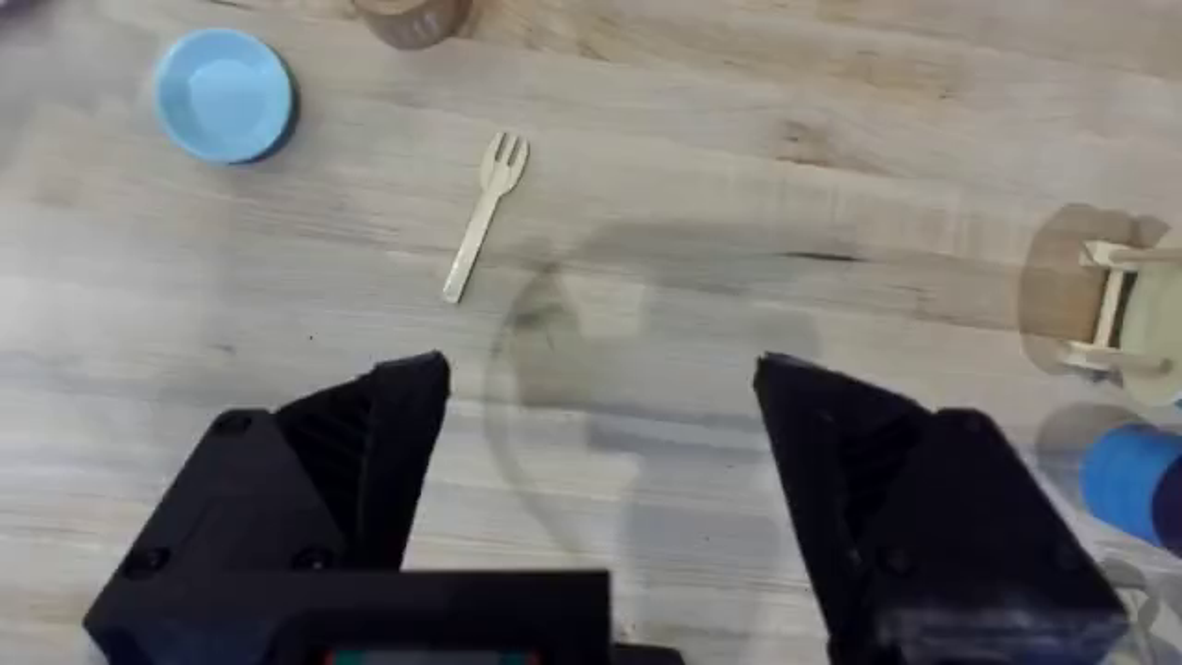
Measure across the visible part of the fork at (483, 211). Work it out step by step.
Physical span ≈ 11.3 cm
Endpoints: (449, 299), (515, 133)
Span in the image = √((515 - 449)² + (299 - 133)²) = 179 px
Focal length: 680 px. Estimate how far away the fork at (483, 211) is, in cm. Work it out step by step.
Depth = focal length · physical span / span in the image = 680 · 11.3 / 179 = 42.9 cm
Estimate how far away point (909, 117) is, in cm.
44.2
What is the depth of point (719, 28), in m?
0.430
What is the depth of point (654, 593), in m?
0.458
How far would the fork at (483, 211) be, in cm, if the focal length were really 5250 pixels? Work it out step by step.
Depth = focal length · physical span / span in the image = 5250 · 11.3 / 179 = 331.4 cm
